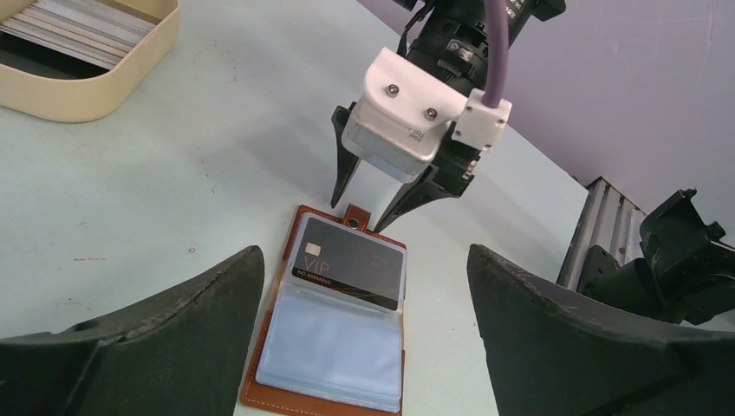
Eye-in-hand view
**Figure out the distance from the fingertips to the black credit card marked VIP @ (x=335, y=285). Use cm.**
13.1

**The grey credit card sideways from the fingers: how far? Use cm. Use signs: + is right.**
-1.7

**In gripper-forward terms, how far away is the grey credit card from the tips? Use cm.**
7.2

